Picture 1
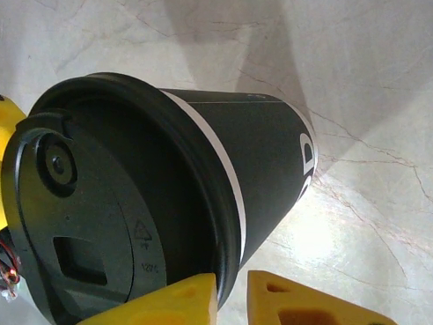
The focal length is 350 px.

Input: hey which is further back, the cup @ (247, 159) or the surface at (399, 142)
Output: the surface at (399, 142)
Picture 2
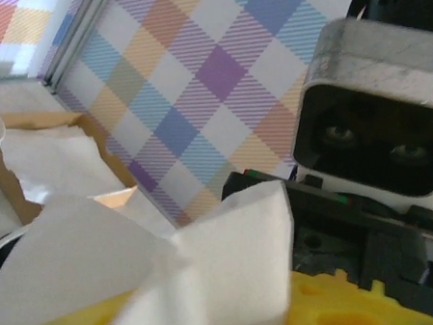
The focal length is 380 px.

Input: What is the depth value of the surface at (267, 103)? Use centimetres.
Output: 76.9 cm
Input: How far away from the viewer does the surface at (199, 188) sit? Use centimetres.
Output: 88.0 cm
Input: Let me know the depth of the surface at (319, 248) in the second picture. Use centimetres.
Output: 12.2 cm
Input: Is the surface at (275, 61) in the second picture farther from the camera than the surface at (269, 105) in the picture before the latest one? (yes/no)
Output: yes
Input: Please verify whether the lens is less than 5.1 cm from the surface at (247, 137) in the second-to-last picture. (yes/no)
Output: no
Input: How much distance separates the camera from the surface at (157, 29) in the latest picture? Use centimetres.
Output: 83.4 cm
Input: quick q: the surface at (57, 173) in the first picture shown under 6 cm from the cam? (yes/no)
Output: no
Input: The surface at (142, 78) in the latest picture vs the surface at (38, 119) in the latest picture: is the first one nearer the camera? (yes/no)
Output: no
